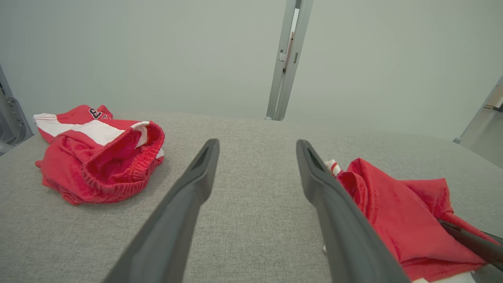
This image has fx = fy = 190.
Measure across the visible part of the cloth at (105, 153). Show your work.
True span ≈ 14.5 cm
Opposite edges: (44, 156), (162, 151)
Span in pixels = sqrt((162 - 44)^2 + (156 - 151)^2) = 118 px
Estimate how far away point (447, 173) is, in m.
0.367
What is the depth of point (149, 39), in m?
0.636
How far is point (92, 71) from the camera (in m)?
0.671
